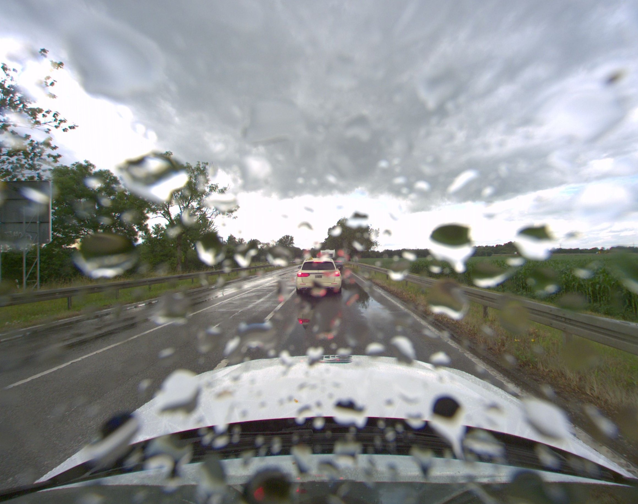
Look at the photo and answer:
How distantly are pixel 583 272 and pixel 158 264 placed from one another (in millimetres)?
52622

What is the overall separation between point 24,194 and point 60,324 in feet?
29.0

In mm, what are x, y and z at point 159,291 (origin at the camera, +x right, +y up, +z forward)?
(-7305, -1828, 12533)

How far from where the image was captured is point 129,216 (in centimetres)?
2818

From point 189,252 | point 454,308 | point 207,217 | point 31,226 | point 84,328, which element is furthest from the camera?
point 189,252

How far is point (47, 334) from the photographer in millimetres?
8227

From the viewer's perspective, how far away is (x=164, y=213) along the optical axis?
21.6 m

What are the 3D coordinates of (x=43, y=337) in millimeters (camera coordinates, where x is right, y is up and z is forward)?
(-8094, -2503, 8106)

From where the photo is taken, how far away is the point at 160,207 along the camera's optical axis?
2221 cm

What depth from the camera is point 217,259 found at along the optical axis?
5256 cm

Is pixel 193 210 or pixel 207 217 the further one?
pixel 207 217

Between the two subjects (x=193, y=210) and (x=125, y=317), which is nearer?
(x=125, y=317)

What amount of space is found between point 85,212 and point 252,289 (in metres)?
23.9

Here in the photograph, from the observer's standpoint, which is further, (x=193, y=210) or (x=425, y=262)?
(x=425, y=262)

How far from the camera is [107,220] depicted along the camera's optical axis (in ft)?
86.2

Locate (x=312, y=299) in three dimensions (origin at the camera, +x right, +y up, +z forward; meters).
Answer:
(-0.24, -1.74, 9.95)

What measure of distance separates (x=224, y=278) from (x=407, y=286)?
15220 mm

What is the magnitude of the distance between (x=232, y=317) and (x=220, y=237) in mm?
29851

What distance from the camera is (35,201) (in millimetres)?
12027

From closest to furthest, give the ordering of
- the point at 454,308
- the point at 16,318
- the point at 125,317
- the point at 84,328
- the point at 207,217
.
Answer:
1. the point at 454,308
2. the point at 16,318
3. the point at 84,328
4. the point at 125,317
5. the point at 207,217

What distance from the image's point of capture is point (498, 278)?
16.9 metres

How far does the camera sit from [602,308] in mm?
9571

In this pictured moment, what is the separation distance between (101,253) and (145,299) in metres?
26.0
